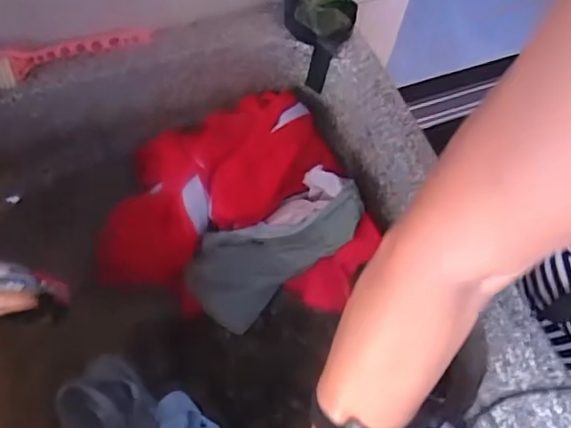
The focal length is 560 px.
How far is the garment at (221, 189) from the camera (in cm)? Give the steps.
Endpoints: (99, 237), (381, 237)
Physical size ≈ 33.9 cm
Size in pixels = 381 − 99 = 282 px
Depth = focal length × physical size / size in pixels = 560 × 33.9 / 282 = 67.3 cm
